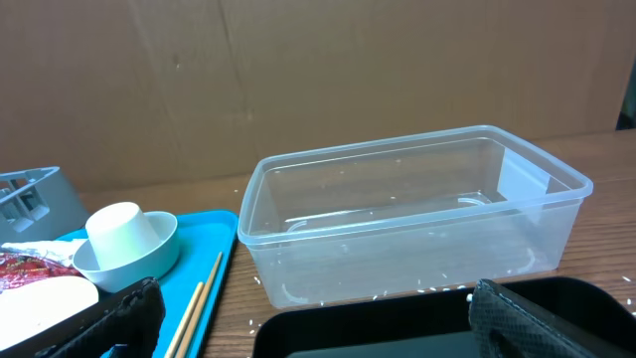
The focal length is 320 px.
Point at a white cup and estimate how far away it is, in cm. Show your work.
Pixel: (122, 235)
Edge pixels: (110, 205), (133, 260)
Apparent span = √((133 - 110)² + (260 - 205)²) = 60 px
True span ≈ 7.3 cm
Depth = focal length × true span / apparent span = 320 × 7.3 / 60 = 38.9 cm
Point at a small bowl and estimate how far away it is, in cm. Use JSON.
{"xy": [113, 278], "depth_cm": 35.1}
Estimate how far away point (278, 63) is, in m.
0.553
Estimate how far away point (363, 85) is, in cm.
56.5
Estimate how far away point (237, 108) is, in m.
0.595
